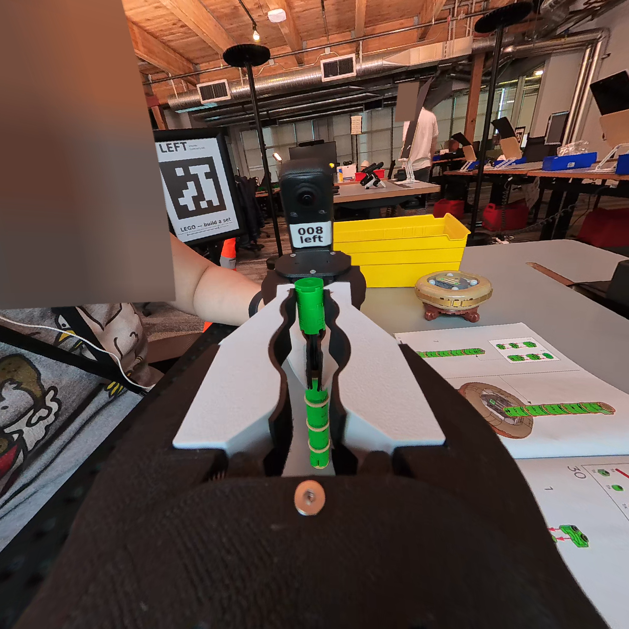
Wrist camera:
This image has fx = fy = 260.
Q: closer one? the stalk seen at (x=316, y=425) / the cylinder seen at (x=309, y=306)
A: the cylinder
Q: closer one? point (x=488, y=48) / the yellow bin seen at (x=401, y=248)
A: the yellow bin seen at (x=401, y=248)
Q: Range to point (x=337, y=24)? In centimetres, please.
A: 496 centimetres
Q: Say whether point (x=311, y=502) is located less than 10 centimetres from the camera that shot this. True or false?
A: true
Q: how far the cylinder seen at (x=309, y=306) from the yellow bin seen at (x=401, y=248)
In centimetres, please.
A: 39 centimetres
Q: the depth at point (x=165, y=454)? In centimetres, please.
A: 6 centimetres
